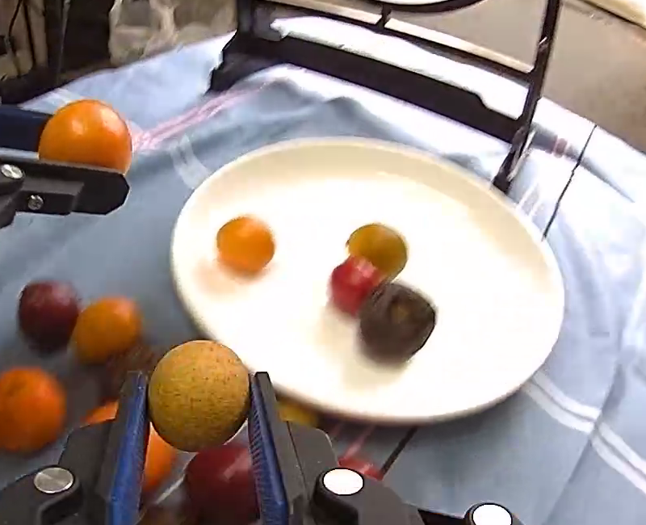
Let me know the depth of the tan fruit at column 199, row 395. In centimeters, please. Tell me briefly.
10.8 centimetres from the camera.
Tell me how far it is between point column 47, row 178 and the tan fruit at column 199, row 395. In centimeters, please. Tell me briefly.
9.2 centimetres
camera to point column 578, row 56 distance pls
In centimeters, please. Answer in a sentence.
The depth is 94.6 centimetres.
